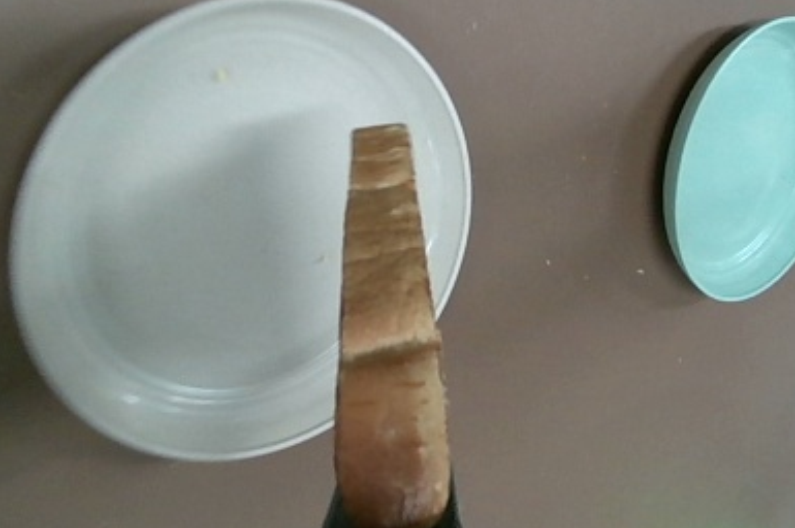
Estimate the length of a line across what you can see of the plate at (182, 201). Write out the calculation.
Actual span ~ 20.6 cm
Edge pixels: (64, 401), (405, 42)
Span in pixels = sqrt((405 - 64)**2 + (401 - 42)**2) = 495 px
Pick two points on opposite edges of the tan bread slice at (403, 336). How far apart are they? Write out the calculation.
Actual span ~ 1.7 cm
Edge pixels: (341, 336), (438, 336)
Span in pixels = 438 - 341 = 97 px
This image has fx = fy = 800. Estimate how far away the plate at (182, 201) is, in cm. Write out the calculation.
Depth = focal length * actual span / span in pixels = 800 * 20.6 / 495 = 33.3 cm
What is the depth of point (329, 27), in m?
0.349
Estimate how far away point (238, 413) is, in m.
0.362
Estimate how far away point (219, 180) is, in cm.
33.9
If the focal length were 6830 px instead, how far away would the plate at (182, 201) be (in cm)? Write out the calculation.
Depth = focal length * actual span / span in pixels = 6830 * 20.6 / 495 = 284.2 cm
